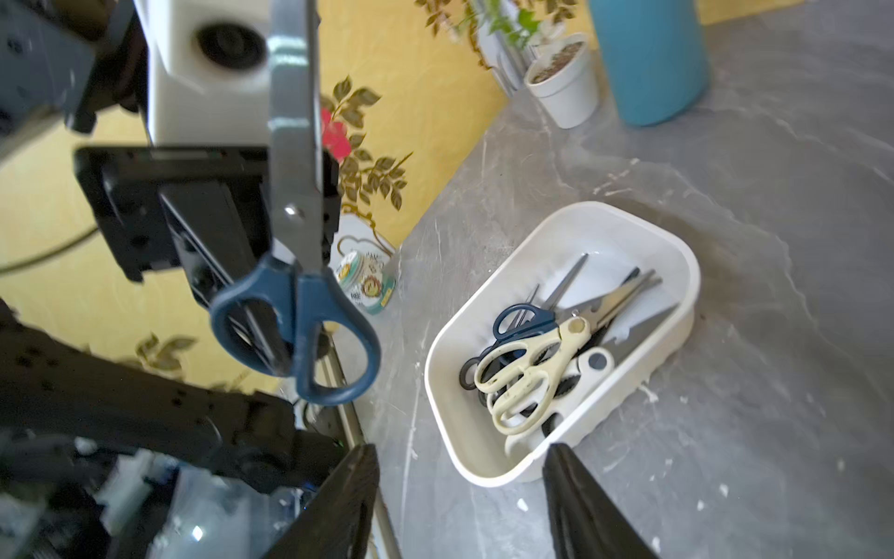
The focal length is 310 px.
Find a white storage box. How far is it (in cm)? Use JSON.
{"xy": [622, 241], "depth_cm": 31.5}
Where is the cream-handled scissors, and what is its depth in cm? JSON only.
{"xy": [582, 319], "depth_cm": 29.5}
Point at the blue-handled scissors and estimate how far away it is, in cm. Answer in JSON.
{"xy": [290, 280], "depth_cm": 10.0}
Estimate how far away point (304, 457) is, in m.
0.383
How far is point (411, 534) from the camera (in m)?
0.316
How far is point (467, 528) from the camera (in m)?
0.287
